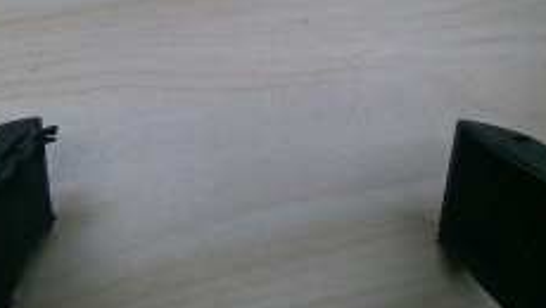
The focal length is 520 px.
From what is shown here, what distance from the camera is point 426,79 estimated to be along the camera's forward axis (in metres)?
0.125

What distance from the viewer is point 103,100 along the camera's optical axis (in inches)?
4.44

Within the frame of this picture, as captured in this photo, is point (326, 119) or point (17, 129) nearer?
point (17, 129)

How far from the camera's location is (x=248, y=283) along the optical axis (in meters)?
0.100

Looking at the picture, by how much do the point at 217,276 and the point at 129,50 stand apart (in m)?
0.057

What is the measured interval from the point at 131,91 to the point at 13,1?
0.042 metres

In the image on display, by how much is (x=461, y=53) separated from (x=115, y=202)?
0.290ft

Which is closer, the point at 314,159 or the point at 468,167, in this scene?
the point at 468,167

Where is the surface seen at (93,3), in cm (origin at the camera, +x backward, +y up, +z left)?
(-12.4, 3.8, 4.5)

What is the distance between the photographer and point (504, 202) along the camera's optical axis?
81mm

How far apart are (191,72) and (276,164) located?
0.098 feet

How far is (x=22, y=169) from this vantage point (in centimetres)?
7.8

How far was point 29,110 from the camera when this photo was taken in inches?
4.31

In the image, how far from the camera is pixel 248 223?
0.105 metres

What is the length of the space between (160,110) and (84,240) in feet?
0.108

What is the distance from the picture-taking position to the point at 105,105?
0.368 ft

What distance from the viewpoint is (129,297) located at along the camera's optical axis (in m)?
0.096

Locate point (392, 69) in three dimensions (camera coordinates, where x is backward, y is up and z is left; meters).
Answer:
(-0.125, 0.020, -0.028)

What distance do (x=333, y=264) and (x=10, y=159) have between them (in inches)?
2.45

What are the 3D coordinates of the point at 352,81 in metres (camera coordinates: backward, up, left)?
(-0.122, 0.017, -0.018)
